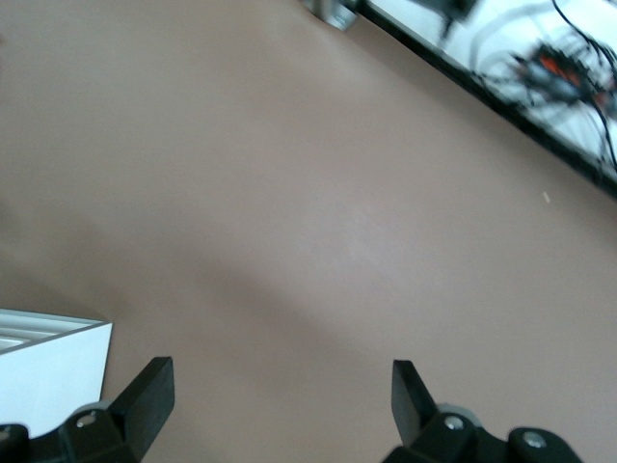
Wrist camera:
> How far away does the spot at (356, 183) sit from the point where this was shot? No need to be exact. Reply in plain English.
Looks like 55 centimeters.
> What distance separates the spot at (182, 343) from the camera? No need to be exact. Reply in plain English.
Estimated at 55 centimeters.
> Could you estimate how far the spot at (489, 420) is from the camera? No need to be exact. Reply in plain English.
Roughly 53 centimeters from the viewpoint.
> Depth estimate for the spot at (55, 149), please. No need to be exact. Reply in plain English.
I'd say 57 centimeters.
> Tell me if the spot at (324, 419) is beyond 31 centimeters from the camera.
yes
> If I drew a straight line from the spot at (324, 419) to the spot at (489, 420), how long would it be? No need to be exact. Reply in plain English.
About 23 centimeters.
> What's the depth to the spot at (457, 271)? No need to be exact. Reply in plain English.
I'd estimate 54 centimeters.
